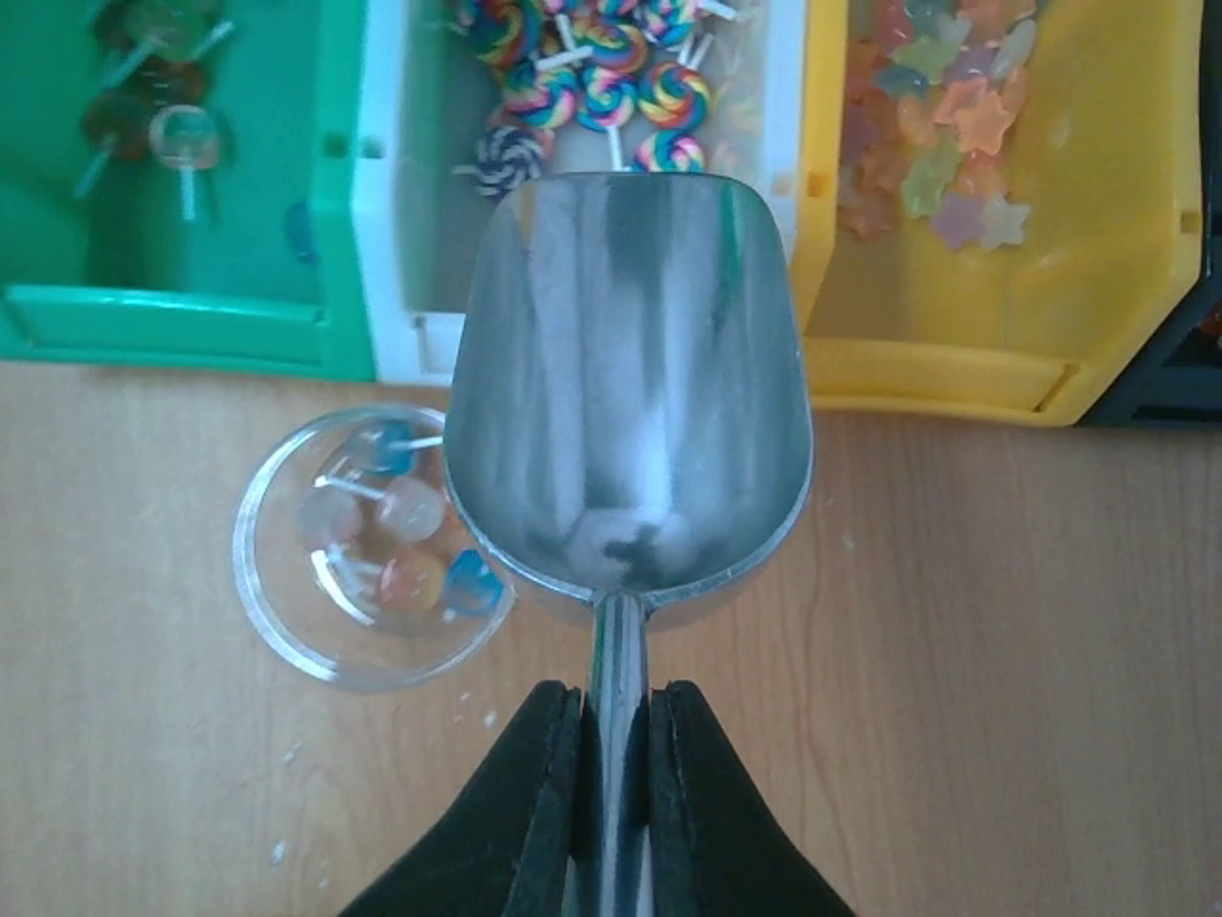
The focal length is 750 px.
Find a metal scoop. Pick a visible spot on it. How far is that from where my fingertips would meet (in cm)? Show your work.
Where the fingertips would meet: pixel (620, 722), depth ≈ 9.5 cm
Metal scoop: pixel (632, 383), depth ≈ 11.2 cm
Forward = object depth - fingertip depth = 11.2 - 9.5 = 1.7 cm
Right of the fingertips ≈ 0.2 cm
Down from the fingertips ≈ -4.5 cm
Straight-line distance = √(forward² + right² + down²) = √(1.7² + 0.2² + (-4.5)²) = 4.8 cm
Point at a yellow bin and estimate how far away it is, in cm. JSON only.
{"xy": [995, 363], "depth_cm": 24.0}
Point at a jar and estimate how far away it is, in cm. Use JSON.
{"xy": [287, 633], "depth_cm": 26.7}
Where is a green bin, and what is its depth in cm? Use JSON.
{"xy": [189, 318], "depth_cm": 21.9}
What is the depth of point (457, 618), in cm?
27.4
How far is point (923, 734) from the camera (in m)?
0.289
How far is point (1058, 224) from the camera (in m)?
0.266
